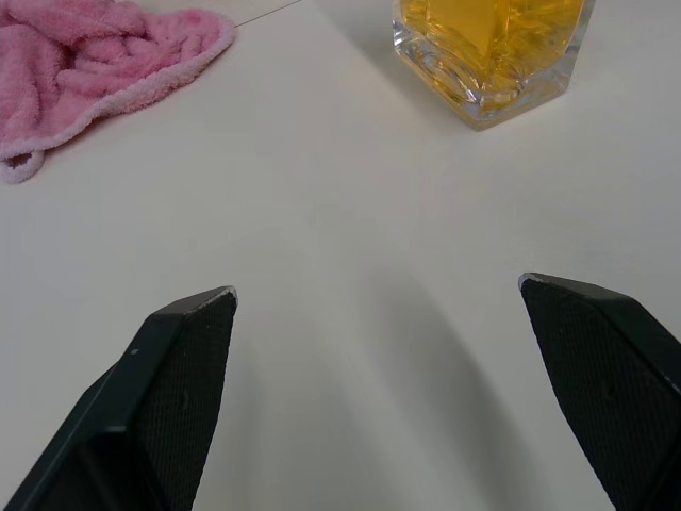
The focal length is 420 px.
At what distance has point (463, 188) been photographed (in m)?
0.176

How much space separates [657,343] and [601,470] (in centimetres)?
2.5

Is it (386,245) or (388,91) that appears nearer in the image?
(386,245)

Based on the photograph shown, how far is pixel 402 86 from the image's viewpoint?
22.1 centimetres

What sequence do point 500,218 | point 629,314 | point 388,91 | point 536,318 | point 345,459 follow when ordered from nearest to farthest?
point 629,314, point 536,318, point 345,459, point 500,218, point 388,91

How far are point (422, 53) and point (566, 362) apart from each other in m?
0.185

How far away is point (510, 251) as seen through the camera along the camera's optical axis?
154 mm

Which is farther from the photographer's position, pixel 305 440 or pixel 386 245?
pixel 386 245

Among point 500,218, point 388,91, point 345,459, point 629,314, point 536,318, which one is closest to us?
point 629,314

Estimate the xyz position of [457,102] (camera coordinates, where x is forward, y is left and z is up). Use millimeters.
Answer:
(206, -60, 75)

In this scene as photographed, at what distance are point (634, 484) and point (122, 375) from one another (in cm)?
8.0

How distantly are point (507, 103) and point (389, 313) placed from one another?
0.387 ft

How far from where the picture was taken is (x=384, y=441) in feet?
0.409

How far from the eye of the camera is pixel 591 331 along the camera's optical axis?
0.240 feet

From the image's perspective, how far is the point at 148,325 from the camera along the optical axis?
0.072 metres

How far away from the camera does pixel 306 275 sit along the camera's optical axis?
0.162 meters

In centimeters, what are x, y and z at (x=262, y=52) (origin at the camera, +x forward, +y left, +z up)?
(26.4, 4.6, 12.8)

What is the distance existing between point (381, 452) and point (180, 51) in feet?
0.876

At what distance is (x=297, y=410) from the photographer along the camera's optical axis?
13.2 centimetres

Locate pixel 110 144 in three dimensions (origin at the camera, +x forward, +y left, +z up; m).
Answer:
(0.238, 0.127, 0.063)

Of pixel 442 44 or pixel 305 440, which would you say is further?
pixel 442 44

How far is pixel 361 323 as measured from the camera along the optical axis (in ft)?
0.484

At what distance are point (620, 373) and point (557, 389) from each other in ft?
0.072
